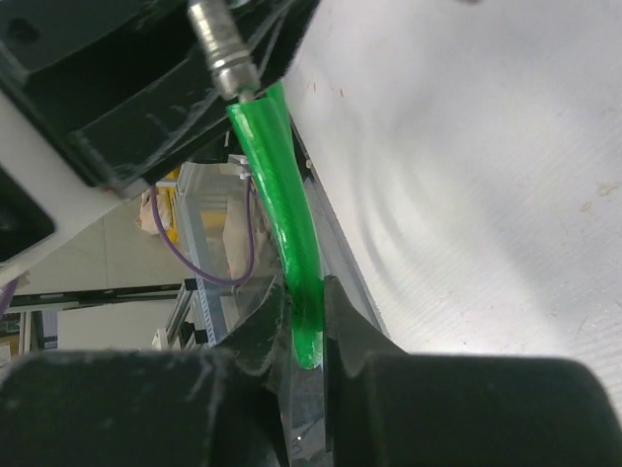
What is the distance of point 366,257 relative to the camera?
1.217ft

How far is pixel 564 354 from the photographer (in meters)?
0.22

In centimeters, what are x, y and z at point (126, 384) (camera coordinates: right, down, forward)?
(-1.6, 1.3, 3.2)

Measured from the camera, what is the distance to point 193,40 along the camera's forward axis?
0.14 m

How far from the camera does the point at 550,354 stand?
228 mm

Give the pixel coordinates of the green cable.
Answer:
(277, 194)

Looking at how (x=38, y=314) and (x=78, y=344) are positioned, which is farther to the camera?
(x=38, y=314)

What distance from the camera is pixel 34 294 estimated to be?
226.6 cm

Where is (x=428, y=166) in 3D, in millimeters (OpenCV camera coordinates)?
(94, -54, 307)

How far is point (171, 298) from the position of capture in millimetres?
2560

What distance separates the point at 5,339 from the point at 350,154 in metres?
2.71

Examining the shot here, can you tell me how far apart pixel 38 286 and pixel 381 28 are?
2.62m

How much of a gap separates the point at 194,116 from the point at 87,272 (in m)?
2.71

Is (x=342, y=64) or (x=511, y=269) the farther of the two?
(x=342, y=64)

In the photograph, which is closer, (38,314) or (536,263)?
(536,263)

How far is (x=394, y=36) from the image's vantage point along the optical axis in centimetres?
33.9

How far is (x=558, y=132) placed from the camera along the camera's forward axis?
225 mm

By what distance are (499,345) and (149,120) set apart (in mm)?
248
